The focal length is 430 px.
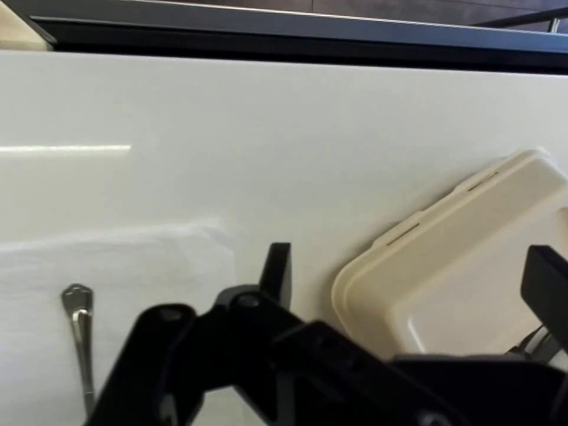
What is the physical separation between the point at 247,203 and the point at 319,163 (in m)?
0.07

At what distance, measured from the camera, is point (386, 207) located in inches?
14.90

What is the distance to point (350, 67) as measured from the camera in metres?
0.34

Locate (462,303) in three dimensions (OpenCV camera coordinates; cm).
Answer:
(14.2, 7.3, 33.5)

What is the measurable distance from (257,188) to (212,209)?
1.48 inches

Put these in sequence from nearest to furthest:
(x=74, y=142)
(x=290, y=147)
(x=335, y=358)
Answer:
(x=335, y=358)
(x=74, y=142)
(x=290, y=147)

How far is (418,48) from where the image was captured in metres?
0.41

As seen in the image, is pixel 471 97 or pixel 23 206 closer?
pixel 23 206

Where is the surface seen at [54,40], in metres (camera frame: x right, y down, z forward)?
(-0.161, -0.122, 0.324)

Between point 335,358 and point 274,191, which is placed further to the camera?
point 274,191

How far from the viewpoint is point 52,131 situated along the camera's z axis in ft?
0.98

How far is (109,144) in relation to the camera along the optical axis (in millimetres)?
309

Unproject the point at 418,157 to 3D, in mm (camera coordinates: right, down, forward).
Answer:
(118, -49, 373)

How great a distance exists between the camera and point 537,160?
0.36 m

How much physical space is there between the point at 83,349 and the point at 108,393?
286 millimetres

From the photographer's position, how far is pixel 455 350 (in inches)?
13.67

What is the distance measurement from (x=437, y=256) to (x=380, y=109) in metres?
0.13

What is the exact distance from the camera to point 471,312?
341 mm

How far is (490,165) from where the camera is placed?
394 millimetres

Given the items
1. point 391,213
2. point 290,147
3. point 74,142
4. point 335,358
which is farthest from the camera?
point 391,213

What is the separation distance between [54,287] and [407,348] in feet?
0.85

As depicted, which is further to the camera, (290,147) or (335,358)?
(290,147)

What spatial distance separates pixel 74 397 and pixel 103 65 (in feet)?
0.81
